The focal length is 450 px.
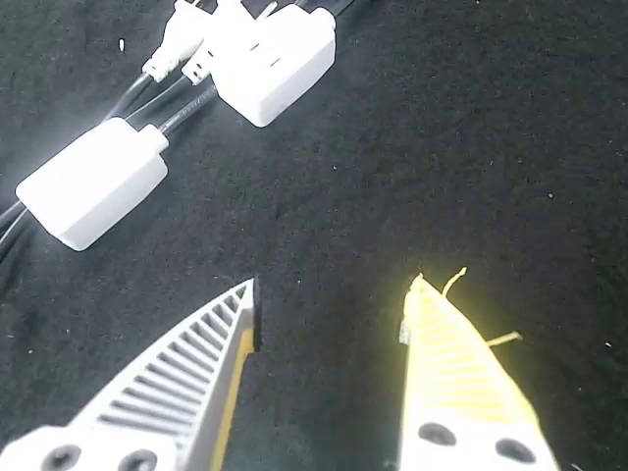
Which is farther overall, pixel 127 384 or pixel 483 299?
pixel 483 299

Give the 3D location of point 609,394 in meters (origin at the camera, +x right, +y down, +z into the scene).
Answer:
(0.099, 0.053, 0.143)

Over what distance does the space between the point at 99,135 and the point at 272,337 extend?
10.3 cm

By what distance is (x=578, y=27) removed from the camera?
19.8 cm

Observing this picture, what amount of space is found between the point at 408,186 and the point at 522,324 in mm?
64

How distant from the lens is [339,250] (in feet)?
0.56

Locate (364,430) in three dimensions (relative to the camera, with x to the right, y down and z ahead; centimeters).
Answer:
(2.0, 6.6, 14.7)

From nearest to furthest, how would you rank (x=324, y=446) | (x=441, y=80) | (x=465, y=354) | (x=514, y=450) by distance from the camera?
(x=514, y=450) < (x=465, y=354) < (x=324, y=446) < (x=441, y=80)

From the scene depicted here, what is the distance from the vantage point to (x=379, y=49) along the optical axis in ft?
0.67

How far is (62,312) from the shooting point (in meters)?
0.17

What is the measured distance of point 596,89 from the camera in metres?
0.18

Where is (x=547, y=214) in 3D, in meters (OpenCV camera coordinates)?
(0.091, -0.006, 0.167)

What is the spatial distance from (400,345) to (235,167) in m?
0.10

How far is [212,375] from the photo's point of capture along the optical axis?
91mm

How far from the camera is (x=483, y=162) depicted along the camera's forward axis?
177 mm

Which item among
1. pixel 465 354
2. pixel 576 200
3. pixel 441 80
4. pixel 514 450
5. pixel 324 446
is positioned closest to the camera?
pixel 514 450

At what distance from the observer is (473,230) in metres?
0.17

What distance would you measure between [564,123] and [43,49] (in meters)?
0.25

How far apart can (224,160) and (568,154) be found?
13.8 cm

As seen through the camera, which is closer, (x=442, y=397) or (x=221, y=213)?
(x=442, y=397)

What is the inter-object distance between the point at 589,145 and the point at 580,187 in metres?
0.02

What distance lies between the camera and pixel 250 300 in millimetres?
116

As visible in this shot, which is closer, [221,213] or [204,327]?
[204,327]
